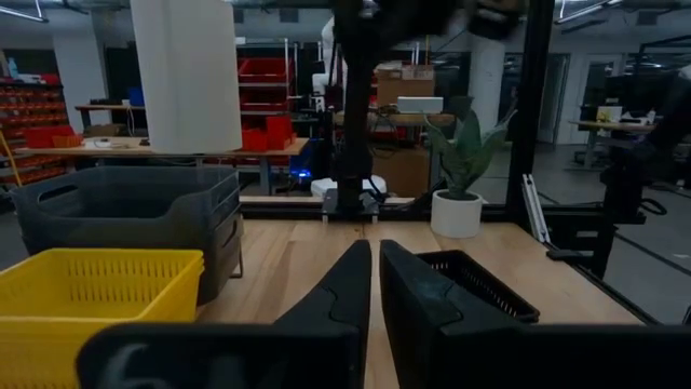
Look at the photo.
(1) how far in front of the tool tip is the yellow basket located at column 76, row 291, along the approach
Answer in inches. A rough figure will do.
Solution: 8 inches.
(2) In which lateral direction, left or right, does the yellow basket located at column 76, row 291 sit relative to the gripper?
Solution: Left.
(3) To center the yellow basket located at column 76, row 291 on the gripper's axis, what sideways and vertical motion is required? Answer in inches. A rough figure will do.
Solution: Left by 11 inches, then down by 6 inches.
